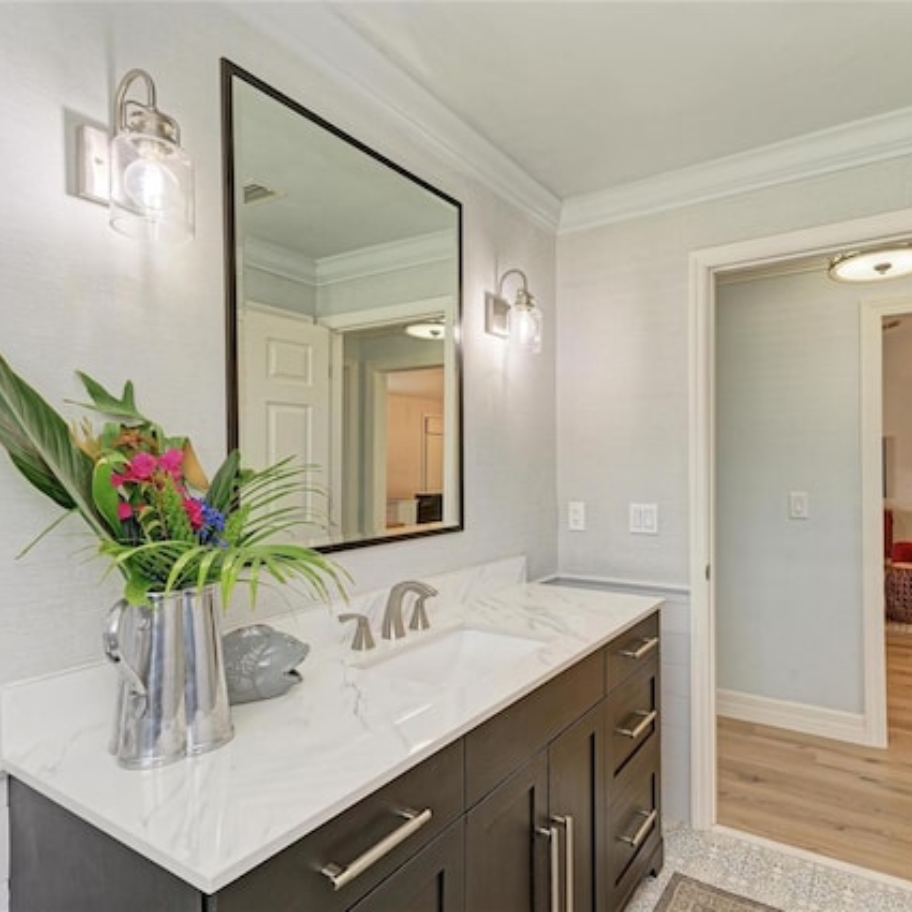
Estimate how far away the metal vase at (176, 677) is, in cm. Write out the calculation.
Edges: (166, 592), (166, 765)
Physical span ≈ 25.8 cm
Span in pixels = 765 - 592 = 173 px
Focal length ≈ 610 px
Depth = focal length × physical span / span in pixels = 610 × 25.8 / 173 = 91.0 cm
